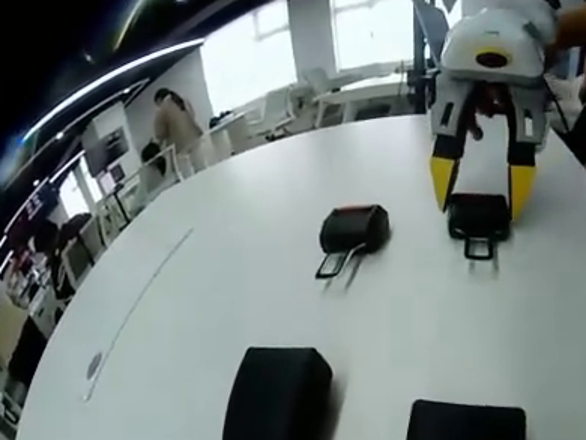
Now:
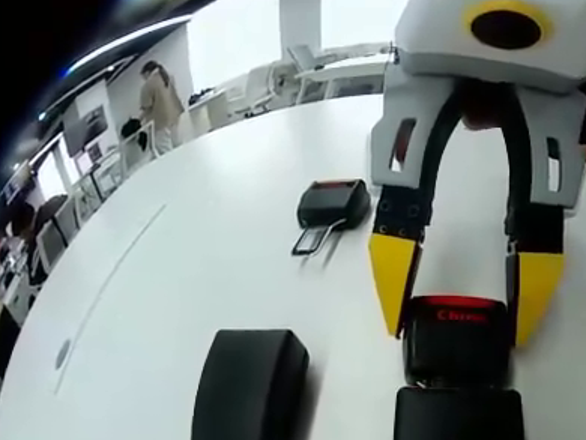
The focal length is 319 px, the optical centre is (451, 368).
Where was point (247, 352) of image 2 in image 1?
[275, 367]
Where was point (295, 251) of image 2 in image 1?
[318, 275]
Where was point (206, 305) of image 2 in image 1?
[235, 321]
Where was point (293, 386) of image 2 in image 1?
[317, 399]
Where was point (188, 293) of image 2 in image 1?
[218, 313]
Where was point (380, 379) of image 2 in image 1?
[399, 393]
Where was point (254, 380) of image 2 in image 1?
[281, 393]
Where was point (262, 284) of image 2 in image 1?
[288, 305]
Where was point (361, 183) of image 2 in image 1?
[379, 208]
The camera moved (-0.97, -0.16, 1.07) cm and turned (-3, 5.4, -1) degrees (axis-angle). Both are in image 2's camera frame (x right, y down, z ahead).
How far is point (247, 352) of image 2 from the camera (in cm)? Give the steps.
Match in image 1: (275, 367)
Lens distortion: too large to triangulate
Estimated depth ≈ 12.8 cm
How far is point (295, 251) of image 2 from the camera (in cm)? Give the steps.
Match in image 1: (318, 275)
Lens distortion: too large to triangulate
Estimated depth ≈ 19.8 cm
